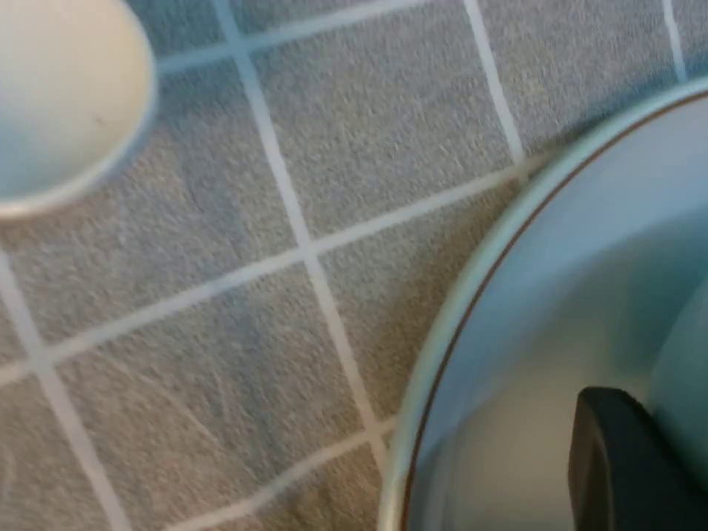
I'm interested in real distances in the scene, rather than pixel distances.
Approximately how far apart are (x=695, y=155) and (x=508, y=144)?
0.04 metres

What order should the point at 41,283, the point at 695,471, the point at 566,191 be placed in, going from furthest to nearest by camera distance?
the point at 566,191 > the point at 41,283 > the point at 695,471

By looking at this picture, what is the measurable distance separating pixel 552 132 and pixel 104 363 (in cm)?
10.3

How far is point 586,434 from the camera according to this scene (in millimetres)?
106

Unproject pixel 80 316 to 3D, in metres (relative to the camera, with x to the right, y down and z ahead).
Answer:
(-0.048, 0.009, 0.118)

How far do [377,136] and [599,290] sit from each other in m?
0.06

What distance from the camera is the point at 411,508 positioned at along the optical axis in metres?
0.13

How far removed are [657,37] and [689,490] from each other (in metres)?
0.11

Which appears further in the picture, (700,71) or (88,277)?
(700,71)

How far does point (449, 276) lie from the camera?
140mm

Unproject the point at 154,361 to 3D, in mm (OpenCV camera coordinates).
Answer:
(-36, 18, 123)

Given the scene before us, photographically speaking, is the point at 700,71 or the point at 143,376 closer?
the point at 143,376

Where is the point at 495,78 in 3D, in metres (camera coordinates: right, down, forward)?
(0.030, -0.040, 0.141)

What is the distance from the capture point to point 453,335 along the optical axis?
13.0 cm

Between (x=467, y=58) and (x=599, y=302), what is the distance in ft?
0.19

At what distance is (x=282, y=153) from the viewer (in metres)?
0.13

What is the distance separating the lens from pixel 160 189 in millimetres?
121

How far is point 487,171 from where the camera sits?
14.1 centimetres

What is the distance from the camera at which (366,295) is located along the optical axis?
5.32 inches

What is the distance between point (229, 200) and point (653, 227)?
9.2 cm

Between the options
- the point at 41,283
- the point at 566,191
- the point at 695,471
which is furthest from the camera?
the point at 566,191

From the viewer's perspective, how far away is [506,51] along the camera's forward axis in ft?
0.46
